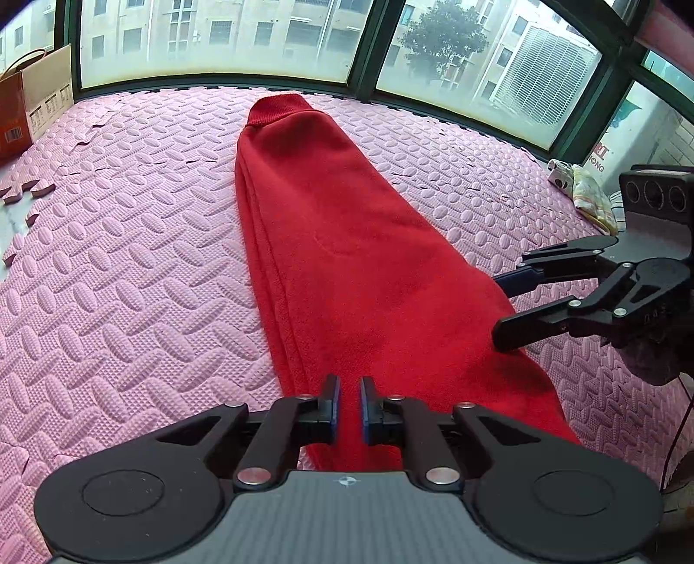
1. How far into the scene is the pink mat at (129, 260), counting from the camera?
19.5 centimeters
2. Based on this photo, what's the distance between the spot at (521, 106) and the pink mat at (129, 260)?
85.7 centimeters
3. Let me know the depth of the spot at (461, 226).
32.3 centimeters
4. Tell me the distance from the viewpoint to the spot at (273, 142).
26.8 centimeters
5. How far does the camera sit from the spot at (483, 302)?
19.7 centimeters
